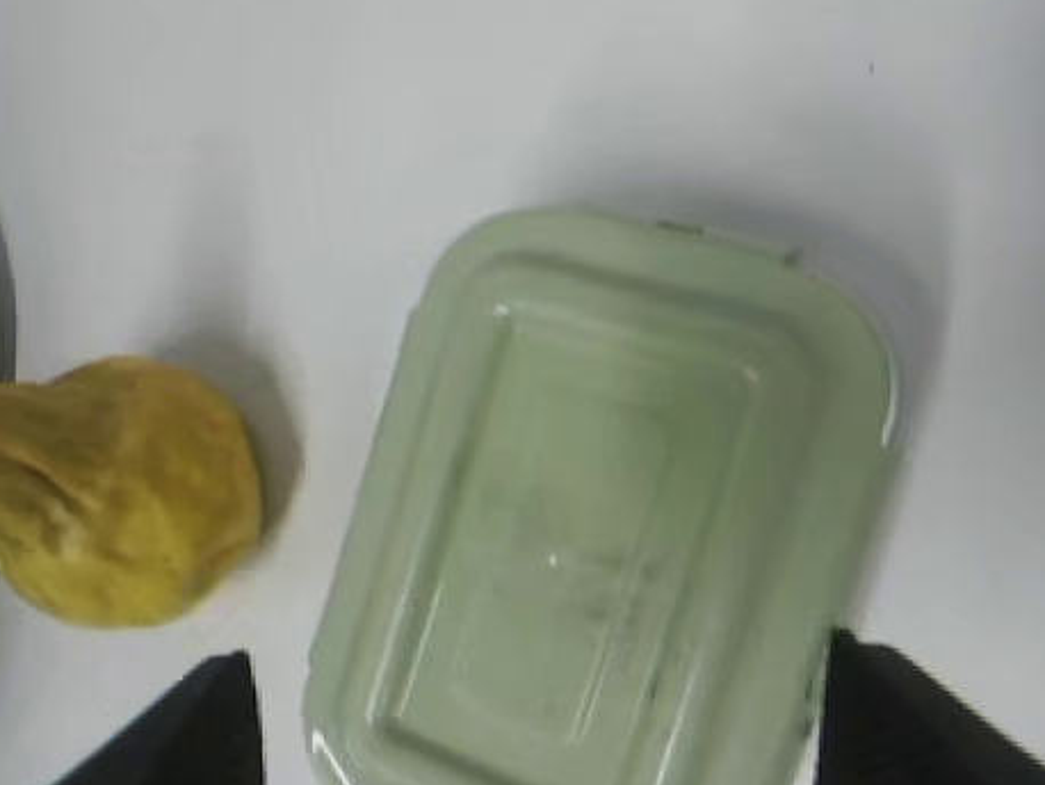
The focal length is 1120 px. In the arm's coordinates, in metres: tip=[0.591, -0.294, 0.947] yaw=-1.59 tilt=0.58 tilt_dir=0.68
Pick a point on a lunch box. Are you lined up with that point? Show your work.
Lunch box: pixel (594, 557)
Where the gripper would land: (727, 632)
Gap right in the picture: about -0.026 m
Gap up in the picture: about 0.013 m
Picture right, in the arm's axes = (cos(yaw), sin(yaw)) = (cos(-1.59), sin(-1.59)) = (-0.019, -1.000)
Picture up, in the arm's axes = (-sin(yaw), cos(yaw)) = (1.000, -0.019)
Move = gap right * picture right + gap up * picture up = -0.026 * (-0.019, -1.000) + 0.013 * (1.000, -0.019) = (0.013, 0.026) m
Goal = tip + move = (0.591, -0.294) + (0.013, 0.026) = (0.604, -0.268) m
Distance to move = sqrt(0.013^2 + 0.026^2) = 0.029 m
Lined up (within 0.02 m)? 0.029 >= 0.02, so no
